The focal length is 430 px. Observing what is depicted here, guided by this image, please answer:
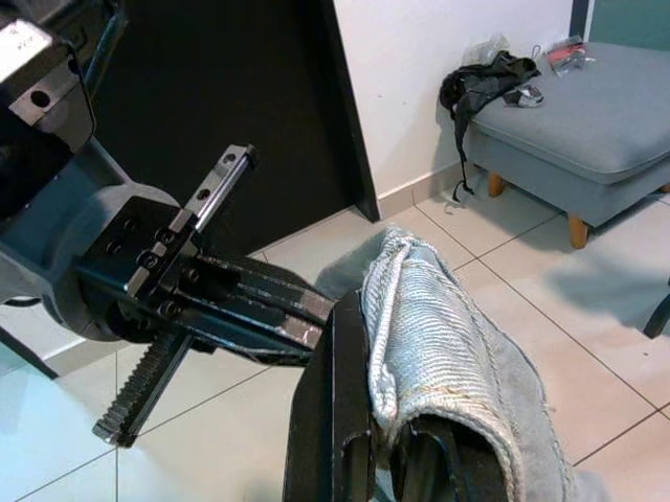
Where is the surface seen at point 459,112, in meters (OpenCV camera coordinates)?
(0.348, -0.357, 1.189)

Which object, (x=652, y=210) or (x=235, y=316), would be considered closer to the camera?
(x=235, y=316)

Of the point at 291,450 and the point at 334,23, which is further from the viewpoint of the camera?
the point at 334,23

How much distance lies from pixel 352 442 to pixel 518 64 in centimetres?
132.1

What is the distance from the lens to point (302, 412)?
0.069 m

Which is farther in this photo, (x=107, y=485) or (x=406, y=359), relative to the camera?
(x=107, y=485)

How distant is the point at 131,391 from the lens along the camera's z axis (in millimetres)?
136

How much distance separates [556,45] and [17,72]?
1.538 metres

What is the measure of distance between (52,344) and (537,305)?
1.351 metres

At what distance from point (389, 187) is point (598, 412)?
825mm

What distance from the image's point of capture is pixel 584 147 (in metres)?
0.925

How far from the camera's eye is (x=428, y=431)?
2.44 inches

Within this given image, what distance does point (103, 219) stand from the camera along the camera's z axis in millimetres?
148

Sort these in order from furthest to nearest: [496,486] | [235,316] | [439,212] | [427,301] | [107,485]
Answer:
[439,212], [107,485], [235,316], [427,301], [496,486]

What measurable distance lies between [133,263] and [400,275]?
9.2cm

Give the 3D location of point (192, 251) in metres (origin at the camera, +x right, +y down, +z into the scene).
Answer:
(-0.051, 0.004, 0.150)

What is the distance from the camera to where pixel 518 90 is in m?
1.120

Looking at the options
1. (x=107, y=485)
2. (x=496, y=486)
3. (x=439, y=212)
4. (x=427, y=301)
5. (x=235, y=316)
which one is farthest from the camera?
(x=439, y=212)

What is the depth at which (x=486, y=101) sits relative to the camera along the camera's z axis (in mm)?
1148

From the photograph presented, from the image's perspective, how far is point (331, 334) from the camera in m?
0.079

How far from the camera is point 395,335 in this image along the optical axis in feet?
0.252

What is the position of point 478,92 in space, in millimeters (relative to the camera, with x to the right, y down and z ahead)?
(390, -398, 1146)

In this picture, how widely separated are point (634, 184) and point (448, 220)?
0.509 meters
